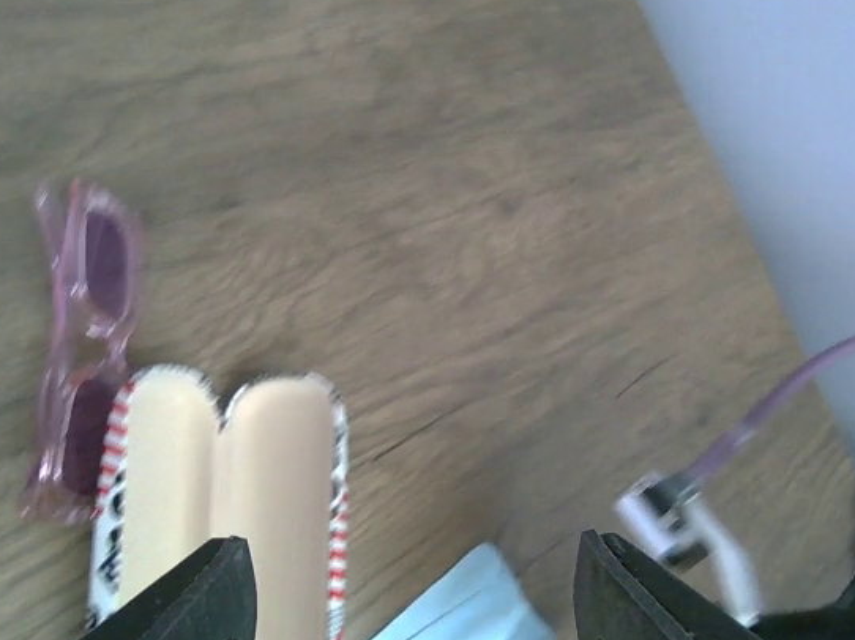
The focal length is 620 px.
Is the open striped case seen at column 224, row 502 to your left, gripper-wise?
Yes
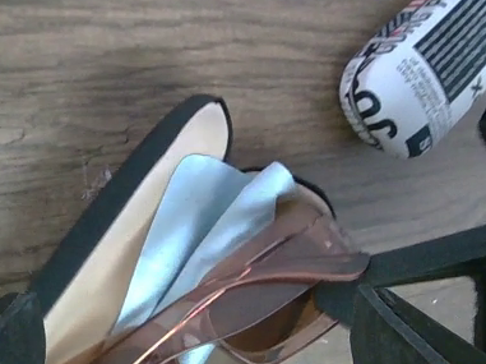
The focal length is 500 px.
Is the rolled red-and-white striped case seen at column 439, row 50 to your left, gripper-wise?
No
